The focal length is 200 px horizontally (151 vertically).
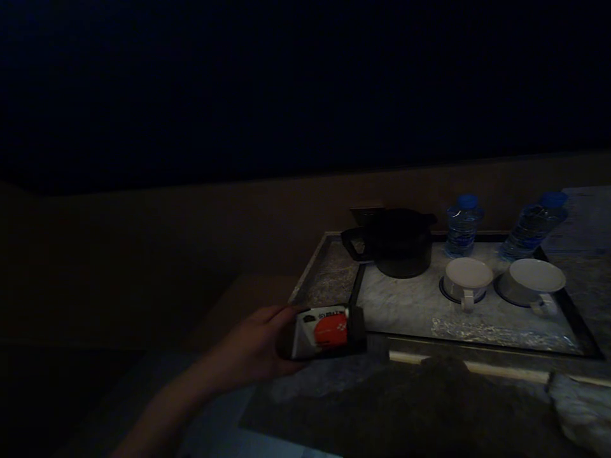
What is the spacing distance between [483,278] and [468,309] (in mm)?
75

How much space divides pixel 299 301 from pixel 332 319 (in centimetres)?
24.9

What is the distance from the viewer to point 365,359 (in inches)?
14.16

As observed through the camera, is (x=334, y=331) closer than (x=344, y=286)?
Yes

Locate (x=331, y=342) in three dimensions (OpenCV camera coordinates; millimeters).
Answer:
(36, 220, 302)

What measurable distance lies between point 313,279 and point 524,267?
476mm

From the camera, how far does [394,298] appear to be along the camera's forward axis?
41.5 cm

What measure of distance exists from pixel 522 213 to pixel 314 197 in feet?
2.87

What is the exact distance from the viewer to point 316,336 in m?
0.31

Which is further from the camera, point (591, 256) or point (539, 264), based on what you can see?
point (591, 256)

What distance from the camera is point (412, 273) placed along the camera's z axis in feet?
1.36

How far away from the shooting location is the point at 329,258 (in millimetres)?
591

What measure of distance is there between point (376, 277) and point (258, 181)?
3.397ft

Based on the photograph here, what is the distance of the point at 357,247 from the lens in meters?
0.48

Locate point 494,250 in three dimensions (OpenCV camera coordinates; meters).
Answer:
(0.438, 0.070, 0.377)

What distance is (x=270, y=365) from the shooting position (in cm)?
26.0

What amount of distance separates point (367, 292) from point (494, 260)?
312 millimetres

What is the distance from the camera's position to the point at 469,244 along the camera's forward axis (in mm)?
350

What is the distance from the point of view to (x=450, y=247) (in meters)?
0.39

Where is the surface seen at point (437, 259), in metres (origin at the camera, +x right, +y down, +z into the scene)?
(0.314, 0.101, 0.434)

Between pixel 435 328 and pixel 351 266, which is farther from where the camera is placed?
pixel 351 266
